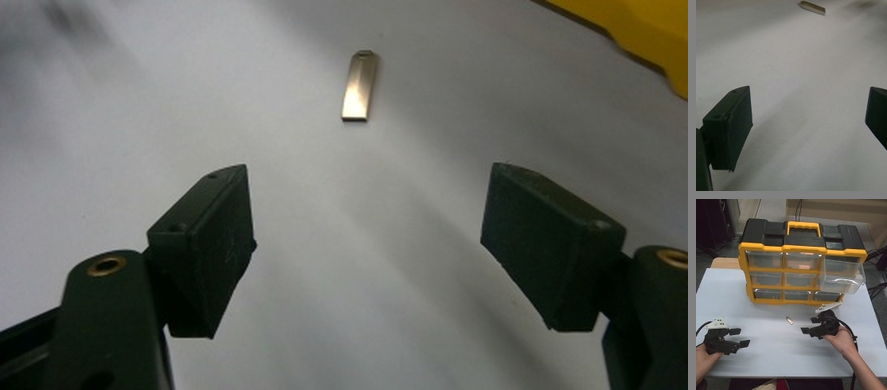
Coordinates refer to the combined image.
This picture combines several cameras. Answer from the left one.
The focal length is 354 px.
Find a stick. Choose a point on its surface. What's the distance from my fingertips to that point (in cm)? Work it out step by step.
Where the fingertips would meet: pixel (371, 215), depth ~ 11.2 cm
Stick: pixel (361, 87), depth ~ 16.9 cm
Ahead = object depth - fingertip depth = 16.9 - 11.2 = 5.7 cm
Right of the fingertips ~ 0.0 cm
Down from the fingertips ~ -5.8 cm
Distance = sqrt(ahead**2 + right**2 + down**2) = sqrt(5.7**2 + 0.0**2 + (-5.8)**2) = 8.1 cm
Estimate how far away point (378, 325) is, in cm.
12.9
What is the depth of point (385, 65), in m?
0.172
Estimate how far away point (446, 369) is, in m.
0.119
